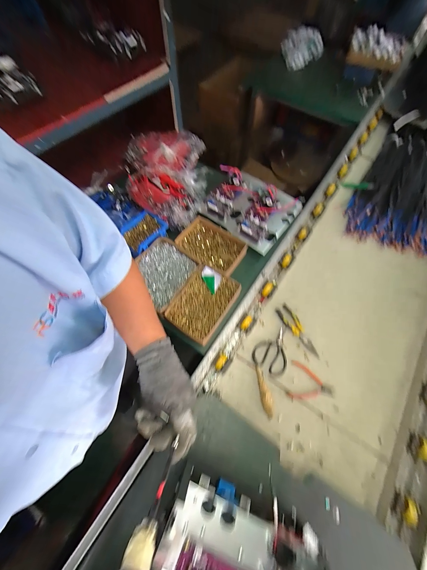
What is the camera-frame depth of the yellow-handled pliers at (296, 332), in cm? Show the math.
Opposite edges: (275, 308), (319, 358)
True size across the view: about 22.2 cm
Apparent size = sqrt((319 - 275)^2 + (358 - 308)^2) = 67 px
Focal length: about 210 px
Depth = focal length * true size / apparent size = 210 * 22.2 / 67 = 69.6 cm
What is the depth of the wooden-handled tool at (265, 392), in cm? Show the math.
Opposite edges: (259, 367), (270, 419)
True size across the view: about 15.9 cm
Apparent size = sqrt((270 - 259)^2 + (419 - 367)^2) = 53 px
Depth = focal length * true size / apparent size = 210 * 15.9 / 53 = 63.0 cm
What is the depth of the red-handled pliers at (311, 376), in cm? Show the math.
Opposite edges: (285, 392), (333, 392)
True size across the view: about 14.6 cm
Apparent size = 333 - 285 = 48 px
Depth = focal length * true size / apparent size = 210 * 14.6 / 48 = 63.9 cm
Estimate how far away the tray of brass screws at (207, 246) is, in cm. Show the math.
Opposite edges: (185, 228), (239, 264)
True size across the view: about 22.4 cm
Apparent size = sqrt((239 - 185)^2 + (264 - 228)^2) = 65 px
Depth = focal length * true size / apparent size = 210 * 22.4 / 65 = 72.4 cm
